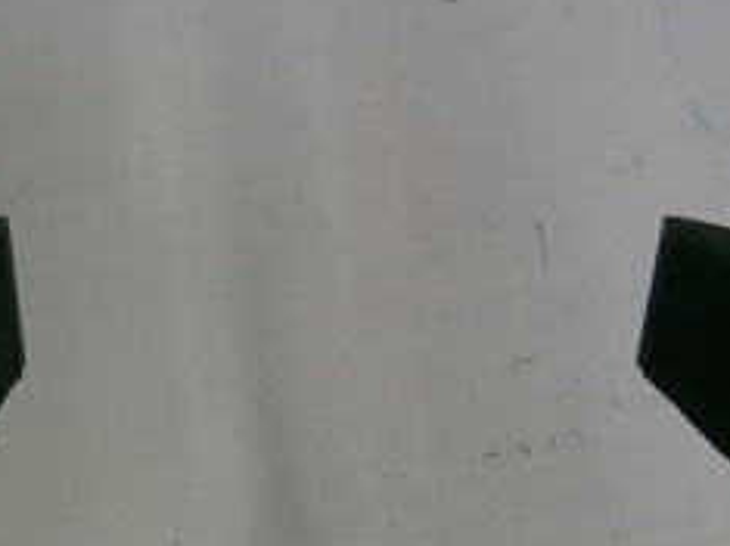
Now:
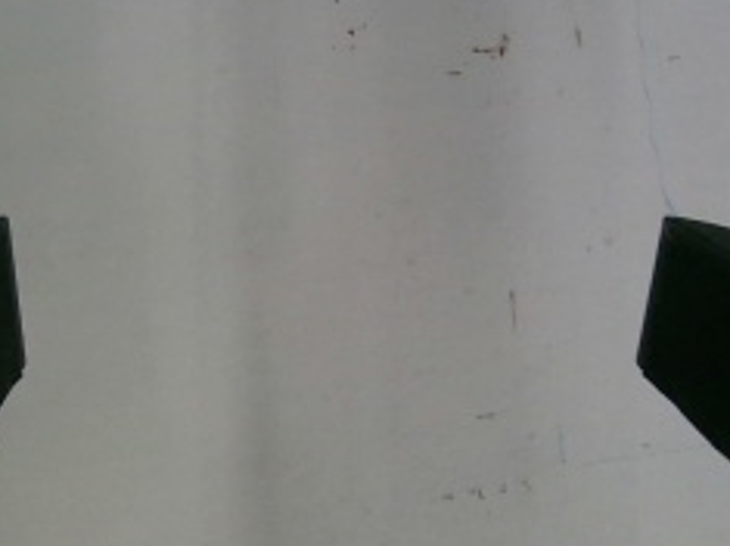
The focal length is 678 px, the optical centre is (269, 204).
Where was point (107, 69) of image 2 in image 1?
[83, 24]
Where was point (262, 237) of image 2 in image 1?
[260, 185]
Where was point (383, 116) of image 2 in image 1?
[379, 48]
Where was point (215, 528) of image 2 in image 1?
[235, 507]
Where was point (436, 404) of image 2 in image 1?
[467, 352]
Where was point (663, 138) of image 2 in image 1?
[684, 47]
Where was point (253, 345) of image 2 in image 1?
[260, 302]
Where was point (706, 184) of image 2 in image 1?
out of view
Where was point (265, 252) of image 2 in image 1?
[265, 201]
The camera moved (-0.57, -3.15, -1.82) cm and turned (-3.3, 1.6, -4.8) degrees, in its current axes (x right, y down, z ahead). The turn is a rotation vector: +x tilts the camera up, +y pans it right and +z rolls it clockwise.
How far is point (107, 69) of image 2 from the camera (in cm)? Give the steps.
In image 1: (83, 24)
Lens distortion: small
Without the rotation = (83, 24) rotated by (3.3, -1.6, 4.8) degrees = (77, -36)
Shift in y = -36 − 69 = -105 px
Pixels from centre = -36 − 204 = -240 px
Depth = (focal length × move down − pixels from centre × move ahead) / shift = (678 × (-3.15) − (-240) × (-1.82)) / (-105) = (-2135.7 − 436.8) / (-105) = -2572.5 / (-105) = 24.5 cm
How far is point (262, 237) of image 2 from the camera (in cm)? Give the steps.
In image 1: (260, 185)
Lens distortion: small
Without the rotation = (260, 185) rotated by (3.3, -1.6, 4.8) degrees = (244, 144)
Shift in y = 144 − 237 = -93 px
Pixels from centre = 144 − 204 = -60 px
Depth = (focal length × move down − pixels from centre × move ahead) / shift = (678 × (-3.15) − (-60) × (-1.82)) / (-93) = (-2135.7 − 109.2) / (-93) = -2244.9 / (-93) = 24.1 cm
